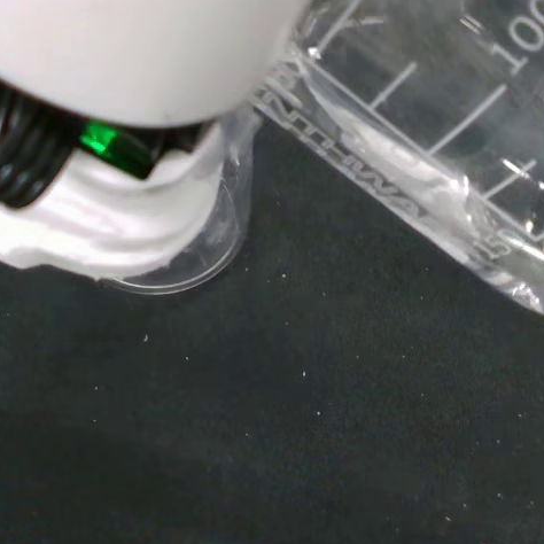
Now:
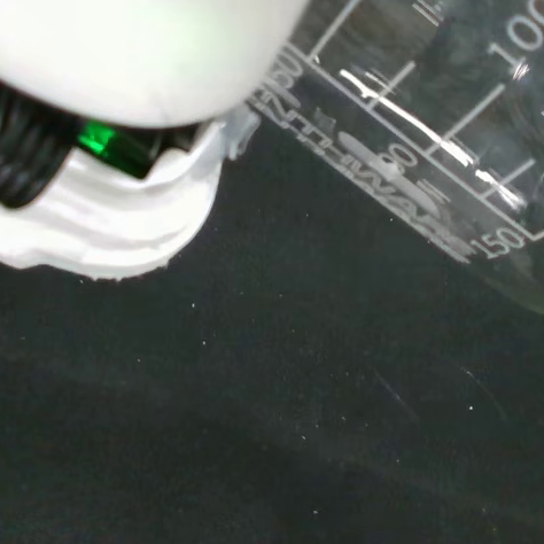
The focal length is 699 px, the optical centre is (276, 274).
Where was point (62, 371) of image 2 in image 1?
[176, 462]
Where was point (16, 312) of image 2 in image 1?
[131, 405]
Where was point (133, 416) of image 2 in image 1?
[253, 509]
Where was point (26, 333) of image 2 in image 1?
[141, 425]
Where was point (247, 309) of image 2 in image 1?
[374, 385]
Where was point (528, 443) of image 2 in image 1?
out of view
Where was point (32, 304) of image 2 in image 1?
[146, 395]
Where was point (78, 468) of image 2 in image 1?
out of view
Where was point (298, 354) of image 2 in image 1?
[443, 432]
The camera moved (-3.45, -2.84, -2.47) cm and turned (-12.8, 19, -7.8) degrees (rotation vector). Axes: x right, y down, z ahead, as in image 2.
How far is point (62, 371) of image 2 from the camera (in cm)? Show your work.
Match in image 1: (176, 462)
Lens distortion: small
With the camera's turn undone = (176, 462) rotated by (12.8, -19, 7.8) degrees = (-91, 279)
Shift in x = -91 - 62 = -153 px
Pixels from centre = -91 - 276 = -367 px
Depth = (focal length * move right - pixels from centre * move ahead) / shift = (699 * (-3.45) - (-367) * (-2.47)) / (-153) = (-2411.55 - 906.49) / (-153) = -3318.04 / (-153) = 21.7 cm
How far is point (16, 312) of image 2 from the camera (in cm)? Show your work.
Match in image 1: (131, 405)
Lens distortion: small
With the camera's turn undone = (131, 405) rotated by (12.8, -19, 7.8) degrees = (-143, 213)
Shift in x = -143 - 16 = -159 px
Pixels from centre = -143 - 276 = -419 px
Depth = (focal length * move right - pixels from centre * move ahead) / shift = (699 * (-3.45) - (-419) * (-2.47)) / (-159) = (-2411.55 - 1034.93) / (-159) = -3446.48 / (-159) = 21.7 cm
